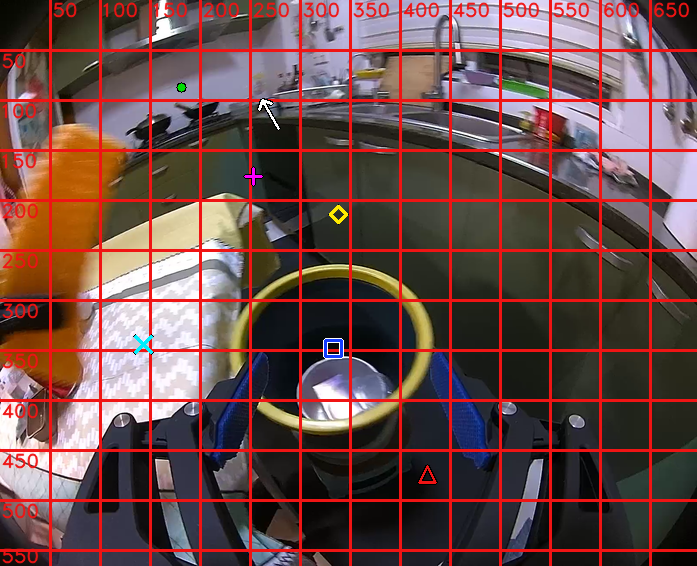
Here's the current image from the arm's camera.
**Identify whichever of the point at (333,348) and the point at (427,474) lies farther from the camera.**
point at (427,474)

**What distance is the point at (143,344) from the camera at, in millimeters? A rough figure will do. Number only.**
246

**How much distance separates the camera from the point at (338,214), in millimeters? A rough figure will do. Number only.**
1056

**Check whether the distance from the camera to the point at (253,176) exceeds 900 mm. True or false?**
True.

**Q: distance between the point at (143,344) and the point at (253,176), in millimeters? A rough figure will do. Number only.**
1791

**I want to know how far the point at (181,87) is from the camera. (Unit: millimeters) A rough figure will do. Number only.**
1416

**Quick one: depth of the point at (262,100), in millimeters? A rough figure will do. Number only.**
1909

